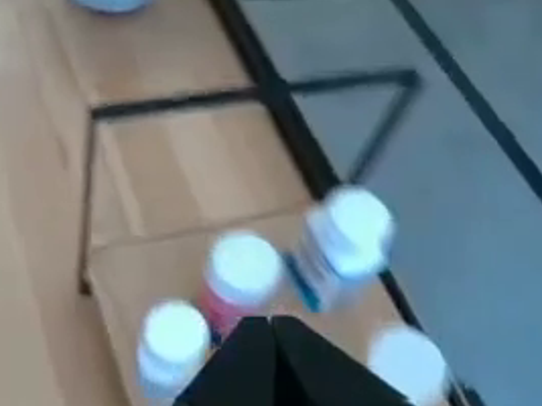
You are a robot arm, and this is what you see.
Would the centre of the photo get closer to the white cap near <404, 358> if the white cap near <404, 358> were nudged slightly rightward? no
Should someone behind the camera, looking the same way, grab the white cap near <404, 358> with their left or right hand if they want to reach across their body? left
